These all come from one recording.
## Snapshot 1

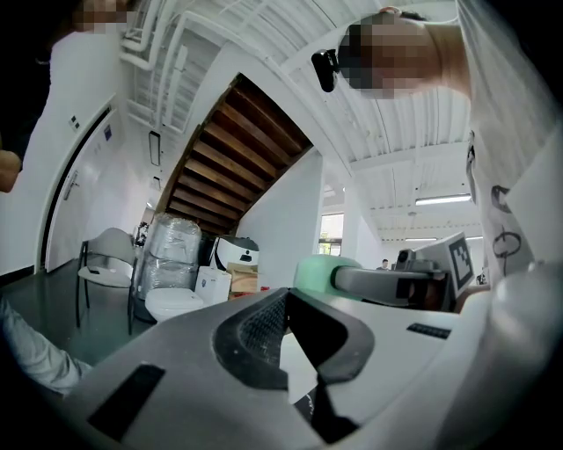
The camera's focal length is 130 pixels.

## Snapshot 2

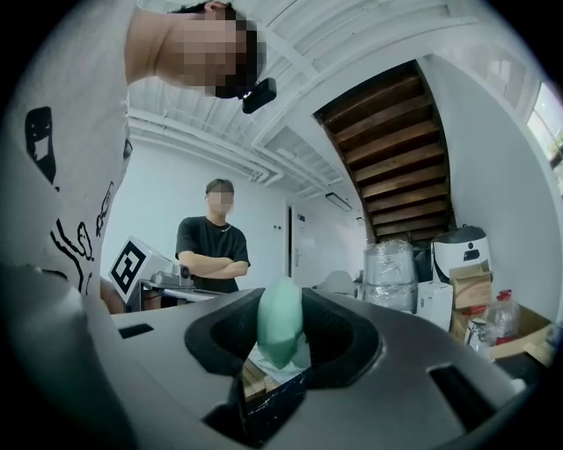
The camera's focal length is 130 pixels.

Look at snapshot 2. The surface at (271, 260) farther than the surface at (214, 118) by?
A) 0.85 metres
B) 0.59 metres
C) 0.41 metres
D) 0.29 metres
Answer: A)
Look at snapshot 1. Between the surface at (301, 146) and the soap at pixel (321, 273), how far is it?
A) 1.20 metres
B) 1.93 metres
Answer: B)
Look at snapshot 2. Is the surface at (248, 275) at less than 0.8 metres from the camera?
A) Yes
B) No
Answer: B)
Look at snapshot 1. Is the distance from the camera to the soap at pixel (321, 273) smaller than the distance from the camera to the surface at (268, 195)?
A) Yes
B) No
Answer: A)
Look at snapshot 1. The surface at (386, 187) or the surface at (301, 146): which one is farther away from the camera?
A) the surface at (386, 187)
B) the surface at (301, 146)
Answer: A)
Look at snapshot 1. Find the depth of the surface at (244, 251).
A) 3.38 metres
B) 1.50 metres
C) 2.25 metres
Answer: B)
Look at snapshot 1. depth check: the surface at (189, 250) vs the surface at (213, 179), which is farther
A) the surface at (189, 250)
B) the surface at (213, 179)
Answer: B)
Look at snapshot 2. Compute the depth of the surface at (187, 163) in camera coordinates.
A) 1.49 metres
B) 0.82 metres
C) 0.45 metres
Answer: A)
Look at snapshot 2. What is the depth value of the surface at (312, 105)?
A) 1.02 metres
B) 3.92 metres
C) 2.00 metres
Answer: A)
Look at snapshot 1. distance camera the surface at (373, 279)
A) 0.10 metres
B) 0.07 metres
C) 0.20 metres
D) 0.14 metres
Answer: A)
